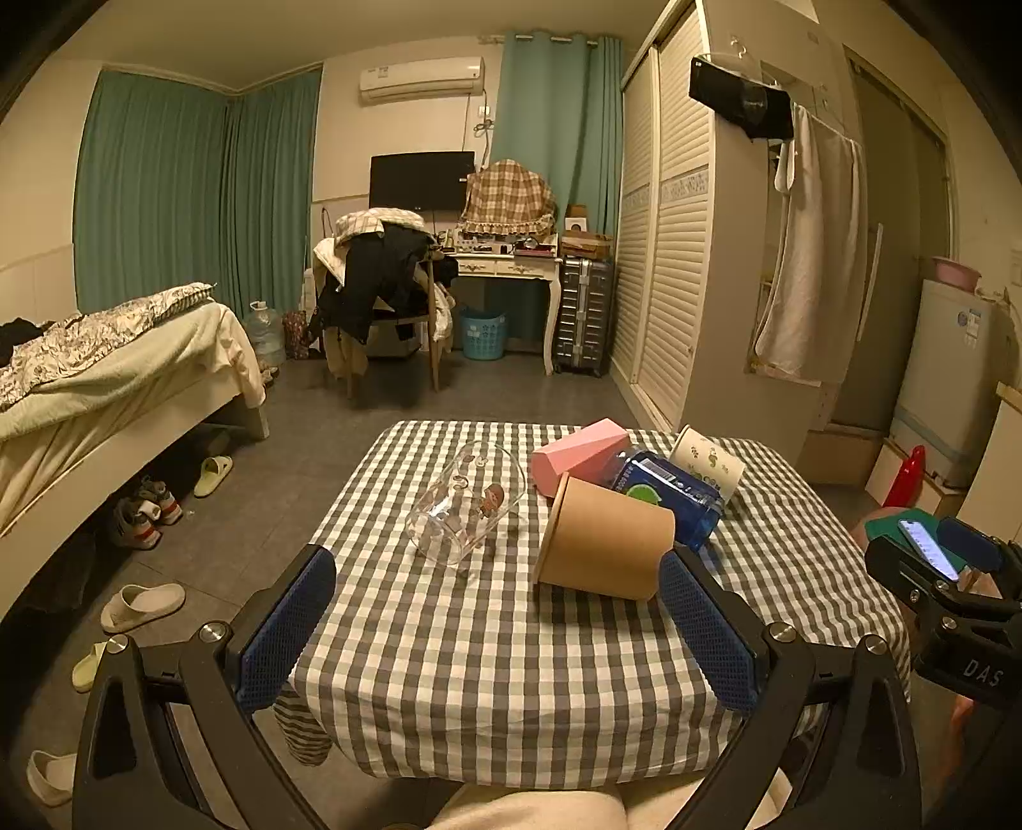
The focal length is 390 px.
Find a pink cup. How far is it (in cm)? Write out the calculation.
Location: (579, 457)
Opposite edges: (534, 483), (628, 438)
Apparent span = sqrt((628 - 534)^2 + (483 - 438)^2) = 104 px
Real span: about 11.0 cm
Distance = focal length * real span / apparent span = 390 * 11.0 / 104 = 41.2 cm
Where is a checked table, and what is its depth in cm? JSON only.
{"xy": [511, 671], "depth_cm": 22.2}
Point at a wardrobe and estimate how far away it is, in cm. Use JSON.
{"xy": [671, 256], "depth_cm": 145.1}
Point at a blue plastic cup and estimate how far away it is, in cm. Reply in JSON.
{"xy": [671, 495], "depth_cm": 30.4}
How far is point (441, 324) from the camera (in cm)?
186.3
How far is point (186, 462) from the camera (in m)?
1.29
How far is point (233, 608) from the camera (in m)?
0.75
